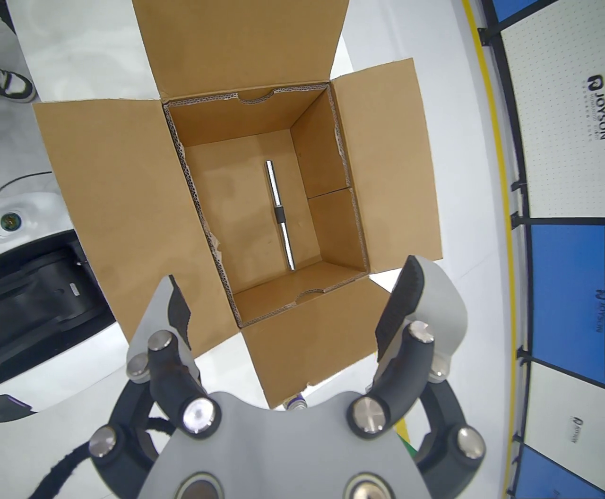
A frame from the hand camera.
- closer: the open cardboard box located at (x=118, y=189) or the thin metal rod located at (x=280, y=215): open cardboard box
- front-most of point (x=375, y=187), point (x=291, y=29): point (x=291, y=29)
- point (x=239, y=365) compared to point (x=489, y=362), nearer: point (x=239, y=365)
- point (x=221, y=250) observed depth (millimeters): 443
